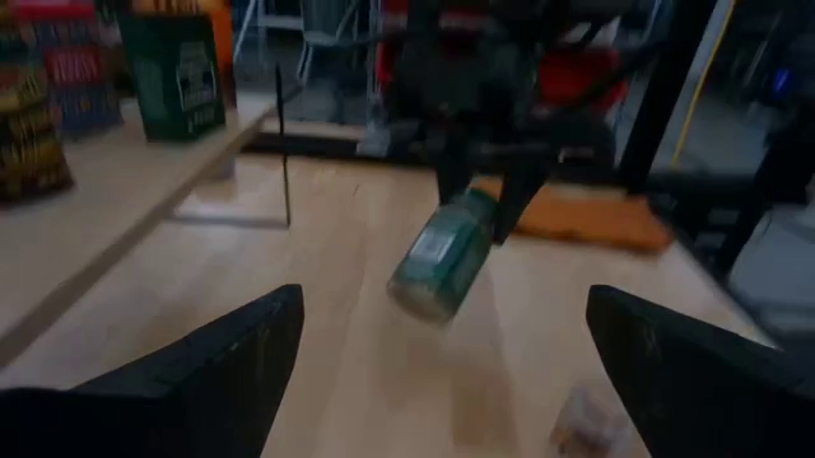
Query: From this photo, how wide is the green-lidded jar at (442, 261)? In centimetres, please. Reply in plain English.
Result: It measures about 5.2 centimeters.
Query: Let me know the length of the green-lidded jar at (442, 261). In centimetres, please. Reply in plain English.
Result: I'd guess 11.1 centimeters.
